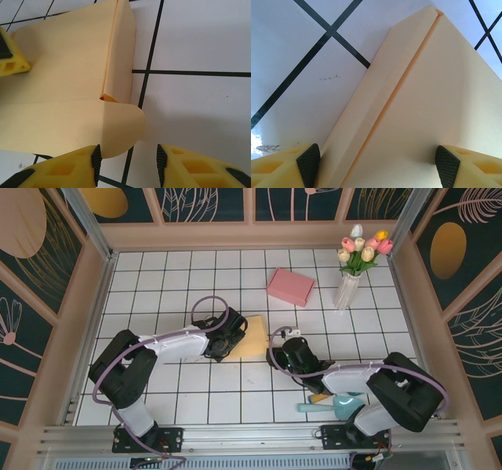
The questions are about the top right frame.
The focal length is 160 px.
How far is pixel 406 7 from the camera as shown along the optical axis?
10.8 cm

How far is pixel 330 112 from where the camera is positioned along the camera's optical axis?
10.3 centimetres

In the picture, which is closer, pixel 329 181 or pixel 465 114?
pixel 329 181

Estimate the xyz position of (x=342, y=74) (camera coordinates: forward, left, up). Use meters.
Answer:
(0.101, 0.022, 0.013)

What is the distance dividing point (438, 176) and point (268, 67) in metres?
0.120

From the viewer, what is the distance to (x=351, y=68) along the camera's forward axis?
0.336 ft

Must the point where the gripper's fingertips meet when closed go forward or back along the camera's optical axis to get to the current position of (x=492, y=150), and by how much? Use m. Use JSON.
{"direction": "forward", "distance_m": 0.023}

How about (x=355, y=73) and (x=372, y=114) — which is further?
(x=355, y=73)

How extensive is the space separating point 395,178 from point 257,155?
0.082 m

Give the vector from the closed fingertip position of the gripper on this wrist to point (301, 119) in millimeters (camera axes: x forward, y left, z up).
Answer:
(3, 48, 19)

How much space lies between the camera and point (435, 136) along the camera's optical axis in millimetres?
90

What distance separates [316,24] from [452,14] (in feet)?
0.347

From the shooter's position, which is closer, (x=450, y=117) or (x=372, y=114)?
(x=372, y=114)

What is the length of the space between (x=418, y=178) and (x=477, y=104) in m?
0.062

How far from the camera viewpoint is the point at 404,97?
0.077m

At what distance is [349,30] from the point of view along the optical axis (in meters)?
0.097

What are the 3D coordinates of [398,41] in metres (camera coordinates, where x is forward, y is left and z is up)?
(0.085, -0.012, 0.029)

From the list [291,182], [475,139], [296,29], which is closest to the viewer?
[291,182]

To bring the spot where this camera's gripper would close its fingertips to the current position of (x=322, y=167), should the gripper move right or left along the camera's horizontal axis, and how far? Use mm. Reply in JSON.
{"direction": "left", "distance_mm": 31}

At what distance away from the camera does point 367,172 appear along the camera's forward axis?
75 millimetres

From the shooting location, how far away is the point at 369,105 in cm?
7.3

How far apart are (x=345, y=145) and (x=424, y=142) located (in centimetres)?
4.5

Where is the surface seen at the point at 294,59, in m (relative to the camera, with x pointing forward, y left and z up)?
(0.089, 0.047, 0.021)

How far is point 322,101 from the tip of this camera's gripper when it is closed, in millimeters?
47

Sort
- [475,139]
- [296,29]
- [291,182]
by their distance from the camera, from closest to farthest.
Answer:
[291,182] < [296,29] < [475,139]

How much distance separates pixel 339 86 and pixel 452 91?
70mm

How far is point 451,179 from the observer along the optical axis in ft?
0.252
